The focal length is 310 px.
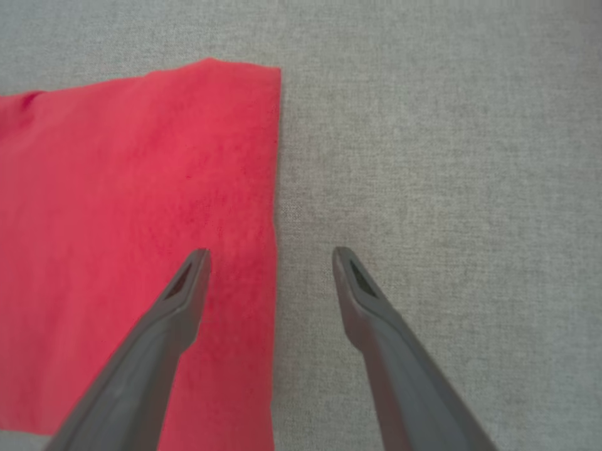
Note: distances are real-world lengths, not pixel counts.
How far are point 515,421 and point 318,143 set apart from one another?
14.3cm

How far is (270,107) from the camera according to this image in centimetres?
14.3

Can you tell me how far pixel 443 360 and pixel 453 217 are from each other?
0.060 meters

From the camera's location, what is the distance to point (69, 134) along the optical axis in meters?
0.140

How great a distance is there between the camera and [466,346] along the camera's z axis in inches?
4.96

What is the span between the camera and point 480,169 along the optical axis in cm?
13.9

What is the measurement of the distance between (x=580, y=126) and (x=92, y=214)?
0.220m

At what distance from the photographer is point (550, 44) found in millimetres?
152

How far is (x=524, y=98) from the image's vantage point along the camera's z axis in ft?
0.479

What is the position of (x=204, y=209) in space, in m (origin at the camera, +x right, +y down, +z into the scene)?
(-0.042, -0.007, 0.133)

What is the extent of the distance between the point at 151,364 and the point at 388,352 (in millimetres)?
54

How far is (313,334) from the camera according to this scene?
13.1cm

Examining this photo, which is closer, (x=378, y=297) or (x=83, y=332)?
(x=378, y=297)

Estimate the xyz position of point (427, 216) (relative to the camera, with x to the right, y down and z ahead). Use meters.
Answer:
(0.054, -0.004, 0.137)

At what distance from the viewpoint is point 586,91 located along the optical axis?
145 millimetres

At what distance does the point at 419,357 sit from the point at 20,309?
0.165 meters

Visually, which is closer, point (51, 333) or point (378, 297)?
point (378, 297)

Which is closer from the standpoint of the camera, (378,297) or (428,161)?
(378,297)

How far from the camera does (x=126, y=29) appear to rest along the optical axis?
6.74 inches

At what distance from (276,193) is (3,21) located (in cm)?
21.7

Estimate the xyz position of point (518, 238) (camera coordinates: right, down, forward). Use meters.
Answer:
(0.090, 0.005, 0.132)
